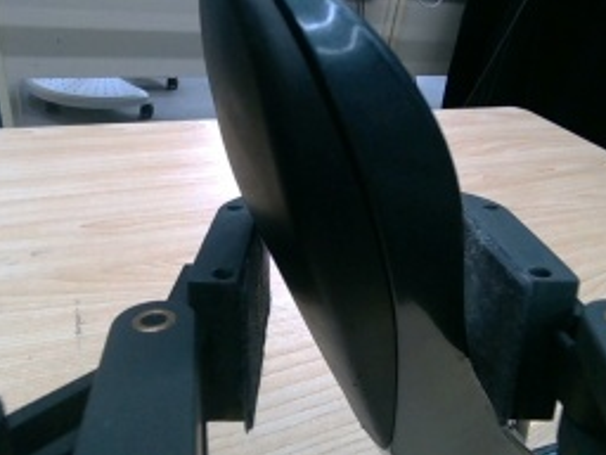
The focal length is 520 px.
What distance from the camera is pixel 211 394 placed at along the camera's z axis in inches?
3.11

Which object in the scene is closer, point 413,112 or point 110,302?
point 413,112

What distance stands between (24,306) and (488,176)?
0.451 metres

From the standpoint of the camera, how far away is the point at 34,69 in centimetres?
133.0

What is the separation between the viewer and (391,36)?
1670 millimetres

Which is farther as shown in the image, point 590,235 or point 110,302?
point 590,235

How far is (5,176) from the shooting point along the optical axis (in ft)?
1.369

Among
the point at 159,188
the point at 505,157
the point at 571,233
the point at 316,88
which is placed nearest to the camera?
the point at 316,88

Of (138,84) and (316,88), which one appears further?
(138,84)

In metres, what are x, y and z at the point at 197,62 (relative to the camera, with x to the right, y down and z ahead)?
(-0.320, -0.500, 1.537)

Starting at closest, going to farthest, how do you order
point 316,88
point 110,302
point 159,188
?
point 316,88
point 110,302
point 159,188

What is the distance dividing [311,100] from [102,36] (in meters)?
1.493

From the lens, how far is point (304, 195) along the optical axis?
66 mm

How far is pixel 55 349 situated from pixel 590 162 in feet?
2.013

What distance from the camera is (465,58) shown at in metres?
1.515

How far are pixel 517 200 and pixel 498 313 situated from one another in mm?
470

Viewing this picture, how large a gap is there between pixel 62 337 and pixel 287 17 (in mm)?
279

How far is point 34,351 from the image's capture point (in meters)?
0.280

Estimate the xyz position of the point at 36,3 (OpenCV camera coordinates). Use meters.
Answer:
(-0.653, -0.549, 1.230)

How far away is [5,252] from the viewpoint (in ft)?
1.118

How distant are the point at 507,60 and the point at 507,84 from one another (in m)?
0.077

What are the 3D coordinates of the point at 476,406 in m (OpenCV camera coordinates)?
(0.028, 0.029, 0.084)

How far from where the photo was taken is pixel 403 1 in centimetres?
159.1
